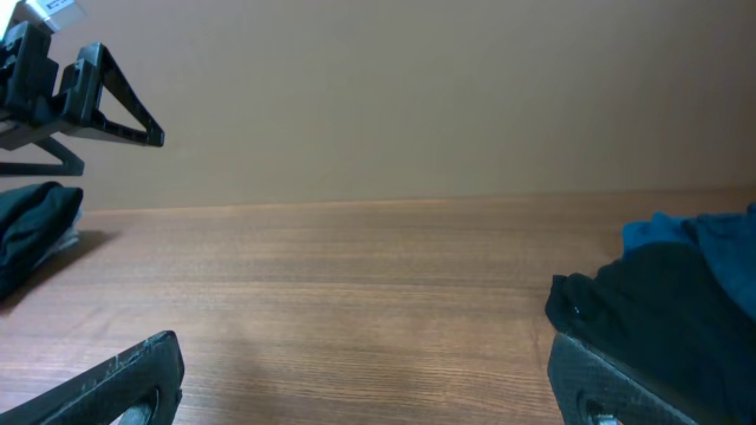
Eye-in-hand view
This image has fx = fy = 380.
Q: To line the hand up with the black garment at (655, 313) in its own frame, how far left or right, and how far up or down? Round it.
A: Right: 23 cm, then down: 14 cm
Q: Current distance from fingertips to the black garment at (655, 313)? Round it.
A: Roughly 32 cm
